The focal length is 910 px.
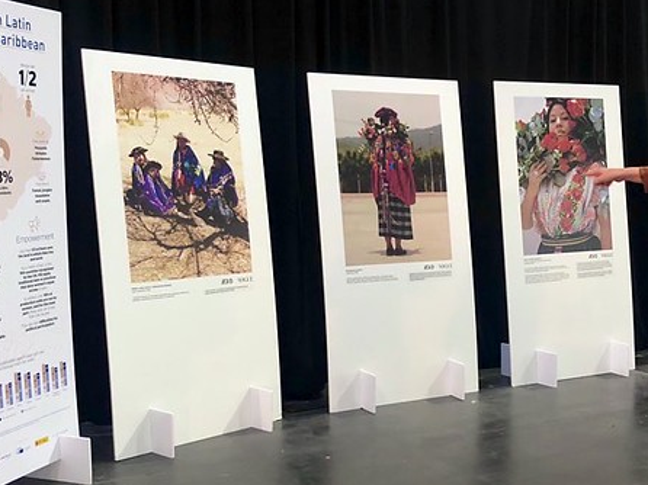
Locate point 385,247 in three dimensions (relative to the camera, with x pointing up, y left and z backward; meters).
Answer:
(-0.03, -0.30, -4.47)

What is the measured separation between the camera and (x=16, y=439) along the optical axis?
3305mm

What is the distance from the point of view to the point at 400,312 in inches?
177

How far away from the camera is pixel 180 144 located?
3.93m

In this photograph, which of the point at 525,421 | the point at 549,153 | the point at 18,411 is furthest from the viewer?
the point at 549,153

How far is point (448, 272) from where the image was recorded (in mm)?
4624

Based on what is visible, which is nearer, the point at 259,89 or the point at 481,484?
the point at 481,484

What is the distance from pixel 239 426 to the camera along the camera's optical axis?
13.6ft

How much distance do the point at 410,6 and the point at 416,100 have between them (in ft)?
2.48

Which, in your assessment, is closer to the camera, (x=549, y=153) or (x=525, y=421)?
(x=525, y=421)

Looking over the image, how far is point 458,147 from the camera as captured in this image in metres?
4.73

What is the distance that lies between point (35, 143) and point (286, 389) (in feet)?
6.58

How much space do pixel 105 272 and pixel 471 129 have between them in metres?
2.52

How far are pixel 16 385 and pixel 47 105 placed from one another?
101cm

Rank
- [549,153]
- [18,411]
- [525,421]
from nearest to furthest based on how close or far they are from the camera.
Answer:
[18,411]
[525,421]
[549,153]

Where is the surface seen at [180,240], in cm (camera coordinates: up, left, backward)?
(1, 59, -389)

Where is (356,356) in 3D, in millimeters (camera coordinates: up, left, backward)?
(-555, -160, -4432)

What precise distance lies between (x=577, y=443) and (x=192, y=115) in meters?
2.15

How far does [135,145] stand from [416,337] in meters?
1.66

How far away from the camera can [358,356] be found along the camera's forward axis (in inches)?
175

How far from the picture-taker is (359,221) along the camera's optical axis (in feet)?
14.5

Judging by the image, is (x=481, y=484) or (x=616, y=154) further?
(x=616, y=154)

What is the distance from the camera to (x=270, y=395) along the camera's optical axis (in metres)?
4.13
